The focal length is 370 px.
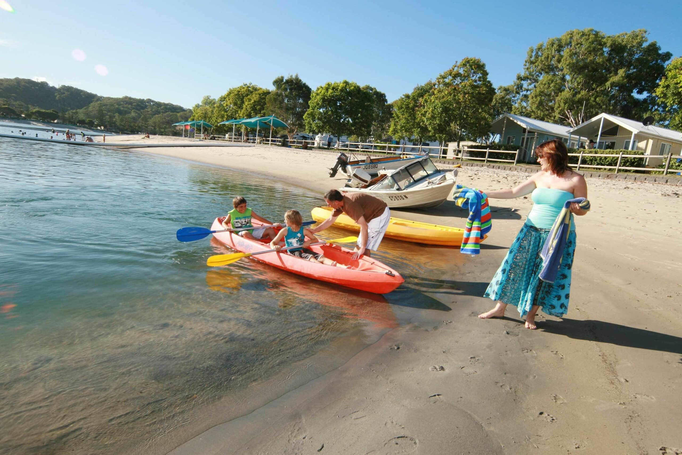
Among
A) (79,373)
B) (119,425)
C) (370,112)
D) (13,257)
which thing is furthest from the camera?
(370,112)

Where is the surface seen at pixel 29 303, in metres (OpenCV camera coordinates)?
(-4.10, 1.00, 4.91)

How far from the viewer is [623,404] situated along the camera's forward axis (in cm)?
316

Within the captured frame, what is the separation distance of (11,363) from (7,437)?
1.14 metres

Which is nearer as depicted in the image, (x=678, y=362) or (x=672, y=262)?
(x=678, y=362)

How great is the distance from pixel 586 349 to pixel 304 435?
3.28 m

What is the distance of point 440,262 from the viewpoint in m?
7.98

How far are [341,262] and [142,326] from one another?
132 inches

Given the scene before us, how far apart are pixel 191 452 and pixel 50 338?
8.56ft

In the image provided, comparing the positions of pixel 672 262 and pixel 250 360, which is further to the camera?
pixel 672 262

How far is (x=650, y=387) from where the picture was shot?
3400 mm

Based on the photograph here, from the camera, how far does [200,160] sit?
94.3 feet

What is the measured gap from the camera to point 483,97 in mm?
28172

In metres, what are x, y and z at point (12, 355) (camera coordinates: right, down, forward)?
(-3.31, 1.29, 3.76)

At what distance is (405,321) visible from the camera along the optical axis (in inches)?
199

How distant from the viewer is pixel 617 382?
11.5 ft

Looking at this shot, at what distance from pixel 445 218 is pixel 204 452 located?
10.7m

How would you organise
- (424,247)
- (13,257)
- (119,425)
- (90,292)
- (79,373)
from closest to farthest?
1. (119,425)
2. (79,373)
3. (90,292)
4. (13,257)
5. (424,247)

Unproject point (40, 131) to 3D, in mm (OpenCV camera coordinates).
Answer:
(-63008, -20156, 78250)

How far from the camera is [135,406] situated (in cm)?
316

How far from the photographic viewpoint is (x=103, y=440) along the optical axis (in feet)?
9.20

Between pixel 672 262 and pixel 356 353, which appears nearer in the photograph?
pixel 356 353

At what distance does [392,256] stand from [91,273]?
561cm
